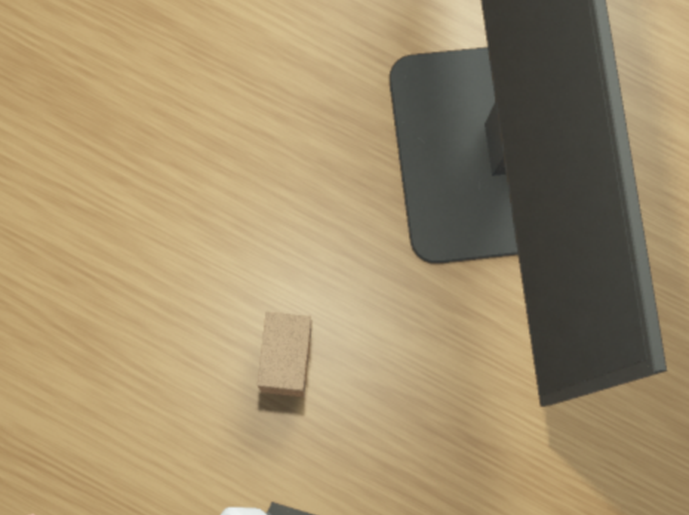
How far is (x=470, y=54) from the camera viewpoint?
113.7 centimetres

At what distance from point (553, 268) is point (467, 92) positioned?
0.335 m

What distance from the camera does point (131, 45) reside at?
114.1 centimetres

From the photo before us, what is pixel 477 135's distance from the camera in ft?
3.675

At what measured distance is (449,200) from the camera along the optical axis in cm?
110.6

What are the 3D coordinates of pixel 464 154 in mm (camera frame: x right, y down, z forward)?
(122, -104, 1116)

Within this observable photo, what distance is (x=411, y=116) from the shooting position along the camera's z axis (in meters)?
1.122

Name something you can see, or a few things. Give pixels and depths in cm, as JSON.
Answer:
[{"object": "box", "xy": [285, 354], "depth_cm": 99.8}, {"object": "monitor", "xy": [540, 132], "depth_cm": 84.4}]

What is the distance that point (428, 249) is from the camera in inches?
43.15

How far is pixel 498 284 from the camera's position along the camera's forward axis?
1.101 metres

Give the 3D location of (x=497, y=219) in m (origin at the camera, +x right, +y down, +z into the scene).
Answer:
(0.153, -0.038, 1.104)

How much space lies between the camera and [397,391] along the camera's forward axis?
1.078 m
